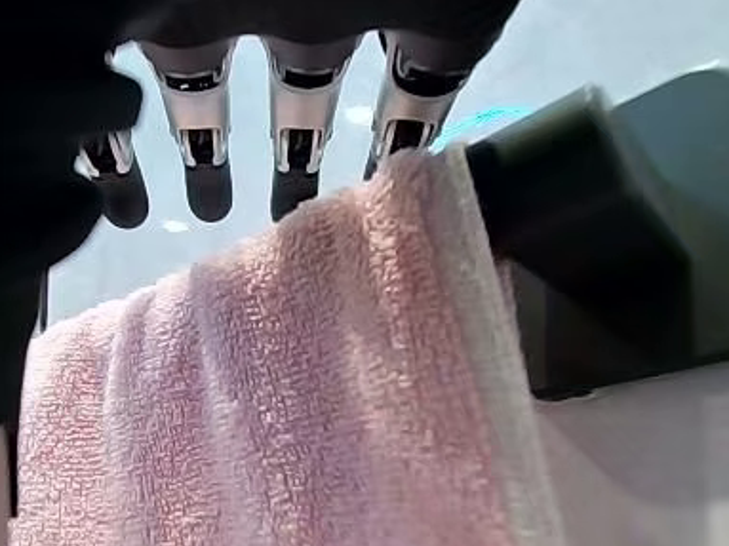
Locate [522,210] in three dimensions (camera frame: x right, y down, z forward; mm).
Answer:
(24, -9, 104)

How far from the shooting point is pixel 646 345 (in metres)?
0.141

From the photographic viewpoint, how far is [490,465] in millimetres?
102

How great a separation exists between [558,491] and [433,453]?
63 mm

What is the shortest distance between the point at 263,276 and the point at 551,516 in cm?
6.5

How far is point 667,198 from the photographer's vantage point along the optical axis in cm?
14.1

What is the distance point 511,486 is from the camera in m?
0.101

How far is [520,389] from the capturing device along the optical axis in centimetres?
10.3

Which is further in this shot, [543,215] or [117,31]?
[543,215]

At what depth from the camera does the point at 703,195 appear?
0.478 ft

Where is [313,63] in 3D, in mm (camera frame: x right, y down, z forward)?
(-10, -39, 119)

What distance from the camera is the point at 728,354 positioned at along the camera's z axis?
0.432ft

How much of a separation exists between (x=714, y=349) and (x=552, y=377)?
0.032 metres

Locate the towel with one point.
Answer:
(278, 514)

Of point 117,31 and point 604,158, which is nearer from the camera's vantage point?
point 117,31

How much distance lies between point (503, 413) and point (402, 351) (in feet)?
0.063

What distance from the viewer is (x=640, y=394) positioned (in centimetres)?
14.5

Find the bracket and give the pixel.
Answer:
[680, 231]
